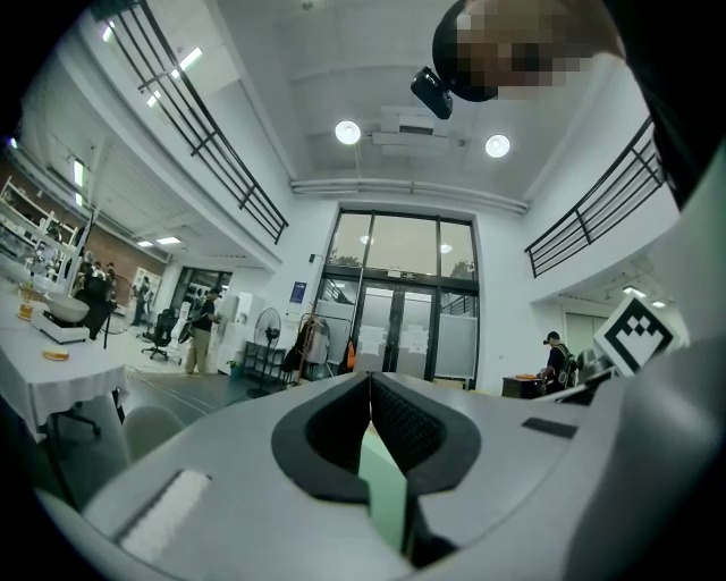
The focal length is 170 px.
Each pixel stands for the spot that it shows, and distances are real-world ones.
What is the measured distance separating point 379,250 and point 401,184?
62.41 inches

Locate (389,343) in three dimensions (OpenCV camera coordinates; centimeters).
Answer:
(47.5, 103.6, 314.0)

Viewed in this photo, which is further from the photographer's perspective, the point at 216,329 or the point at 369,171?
the point at 369,171

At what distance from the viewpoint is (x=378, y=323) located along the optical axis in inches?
129.03

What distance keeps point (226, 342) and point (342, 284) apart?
102.66 inches

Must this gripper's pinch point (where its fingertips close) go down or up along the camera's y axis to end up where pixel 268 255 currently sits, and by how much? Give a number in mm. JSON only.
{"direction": "up", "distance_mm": 740}

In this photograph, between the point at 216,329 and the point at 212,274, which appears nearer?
the point at 216,329

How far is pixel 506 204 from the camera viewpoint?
316.5 cm

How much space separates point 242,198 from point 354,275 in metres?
2.657

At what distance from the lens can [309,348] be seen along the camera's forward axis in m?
2.673

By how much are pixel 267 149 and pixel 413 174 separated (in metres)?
3.534

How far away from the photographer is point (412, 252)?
3715 mm

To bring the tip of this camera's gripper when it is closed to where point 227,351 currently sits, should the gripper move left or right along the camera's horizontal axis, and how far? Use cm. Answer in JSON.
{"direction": "left", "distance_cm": 256.2}

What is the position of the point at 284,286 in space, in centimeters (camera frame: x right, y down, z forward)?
(-168.2, -4.7, 338.4)

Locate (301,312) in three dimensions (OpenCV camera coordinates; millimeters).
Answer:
(-1216, 459, 3152)

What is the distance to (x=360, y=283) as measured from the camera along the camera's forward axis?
3.510 m

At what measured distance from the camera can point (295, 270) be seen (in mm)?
3480

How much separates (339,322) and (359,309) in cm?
47.1

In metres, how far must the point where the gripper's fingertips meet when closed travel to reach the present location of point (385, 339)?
3.217

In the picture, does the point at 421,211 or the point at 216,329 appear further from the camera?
the point at 421,211

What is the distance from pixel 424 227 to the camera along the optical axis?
389.8cm

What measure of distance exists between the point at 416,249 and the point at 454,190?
5.271ft

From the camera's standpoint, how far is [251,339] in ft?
9.305

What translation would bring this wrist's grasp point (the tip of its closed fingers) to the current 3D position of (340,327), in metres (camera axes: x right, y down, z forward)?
(-0.461, 0.687, 3.096)

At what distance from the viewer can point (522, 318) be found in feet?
8.785
